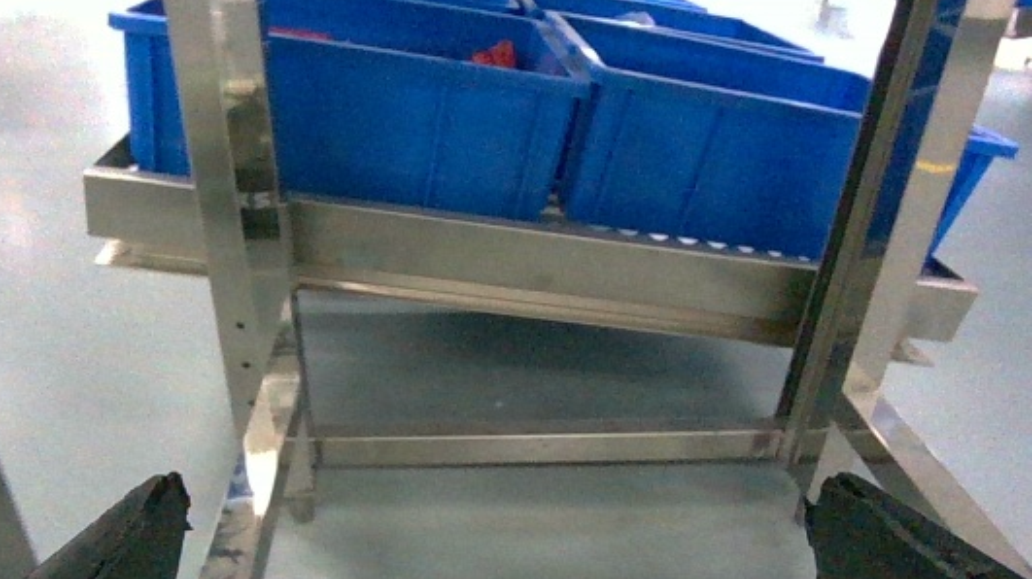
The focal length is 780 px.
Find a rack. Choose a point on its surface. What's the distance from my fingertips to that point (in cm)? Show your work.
Where the fingertips would meet: pixel (494, 496), depth ≈ 10.1 cm
Rack: pixel (848, 309), depth ≈ 76.0 cm
Ahead = object depth - fingertip depth = 76.0 - 10.1 = 65.9 cm
Right of the fingertips ≈ 40.6 cm
Down from the fingertips ≈ -3.4 cm
Straight-line distance = √(ahead² + right² + down²) = √(65.9² + 40.6² + (-3.4)²) = 77.5 cm
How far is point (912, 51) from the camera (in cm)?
67.6
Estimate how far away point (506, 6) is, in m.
1.205
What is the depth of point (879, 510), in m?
0.087
